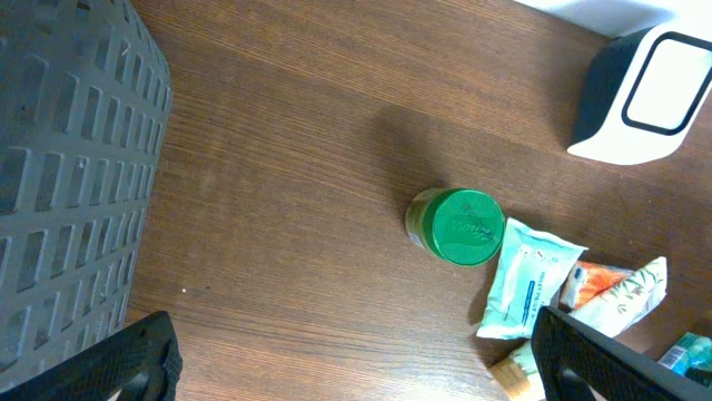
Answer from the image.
I need to know which of the green-lidded tub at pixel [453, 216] and the grey slatted basket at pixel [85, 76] is closer to the gripper fingertips.
Looks like the grey slatted basket.

